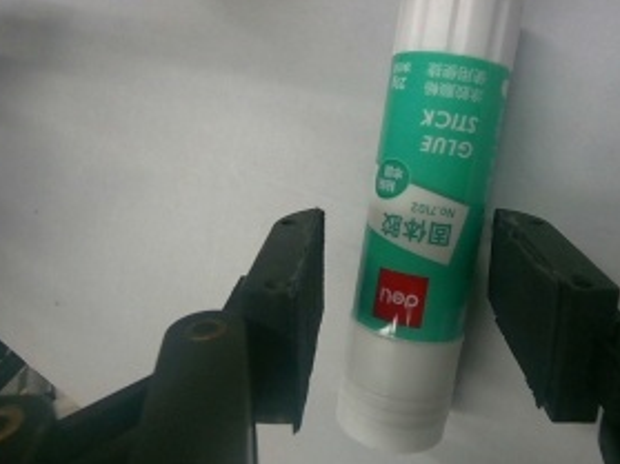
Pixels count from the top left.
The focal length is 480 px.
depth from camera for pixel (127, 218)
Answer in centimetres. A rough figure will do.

The range from the camera to pixel (127, 218) is 19 centimetres.

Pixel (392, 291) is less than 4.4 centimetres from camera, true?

No.

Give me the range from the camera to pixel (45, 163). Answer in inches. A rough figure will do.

The estimated depth of pixel (45, 163) from the camera is 9 inches.

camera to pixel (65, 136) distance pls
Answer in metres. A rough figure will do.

From where the picture was taken, pixel (65, 136) is about 0.21 metres away.

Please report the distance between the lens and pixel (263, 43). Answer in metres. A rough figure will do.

In this image, the depth of pixel (263, 43) is roughly 0.14 metres.

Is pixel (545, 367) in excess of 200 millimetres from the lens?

No.

